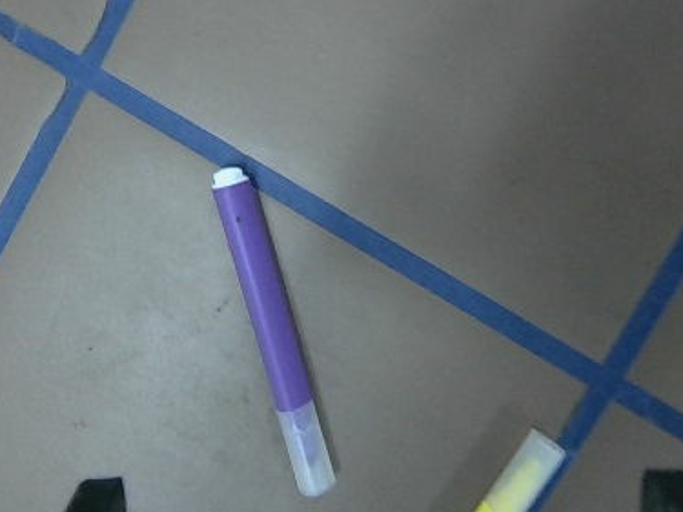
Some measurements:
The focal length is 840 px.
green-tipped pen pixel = Not in this picture.
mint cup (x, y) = Not visible.
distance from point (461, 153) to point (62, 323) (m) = 0.18
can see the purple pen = Yes.
